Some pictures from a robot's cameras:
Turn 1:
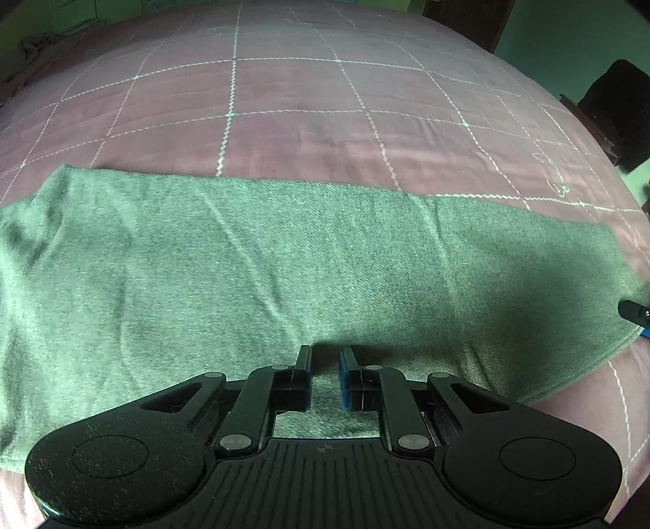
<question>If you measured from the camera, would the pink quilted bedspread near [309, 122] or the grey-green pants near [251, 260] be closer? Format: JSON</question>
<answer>{"answer": "grey-green pants"}</answer>
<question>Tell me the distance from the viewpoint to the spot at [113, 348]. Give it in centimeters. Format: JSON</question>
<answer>{"answer_cm": 14.2}</answer>
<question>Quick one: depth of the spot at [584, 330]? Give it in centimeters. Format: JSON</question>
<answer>{"answer_cm": 19.8}</answer>
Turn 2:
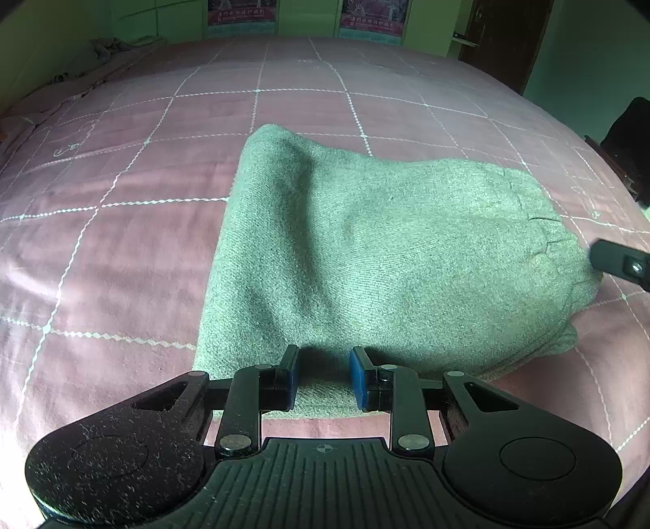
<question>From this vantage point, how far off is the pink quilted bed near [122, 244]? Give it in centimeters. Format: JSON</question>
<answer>{"answer_cm": 22.2}</answer>
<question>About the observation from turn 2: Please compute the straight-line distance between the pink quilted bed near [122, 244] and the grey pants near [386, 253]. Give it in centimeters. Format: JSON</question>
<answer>{"answer_cm": 22.5}</answer>
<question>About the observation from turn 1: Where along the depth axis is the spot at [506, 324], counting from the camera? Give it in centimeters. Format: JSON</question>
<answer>{"answer_cm": 18.8}</answer>
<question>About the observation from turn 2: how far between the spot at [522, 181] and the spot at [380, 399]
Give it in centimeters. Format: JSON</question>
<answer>{"answer_cm": 26.4}</answer>
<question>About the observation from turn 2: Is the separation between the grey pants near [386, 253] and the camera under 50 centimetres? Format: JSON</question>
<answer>{"answer": true}</answer>
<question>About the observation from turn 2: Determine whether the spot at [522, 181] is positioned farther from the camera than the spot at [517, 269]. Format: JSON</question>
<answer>{"answer": true}</answer>
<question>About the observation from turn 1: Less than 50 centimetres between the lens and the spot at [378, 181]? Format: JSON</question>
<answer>{"answer": true}</answer>
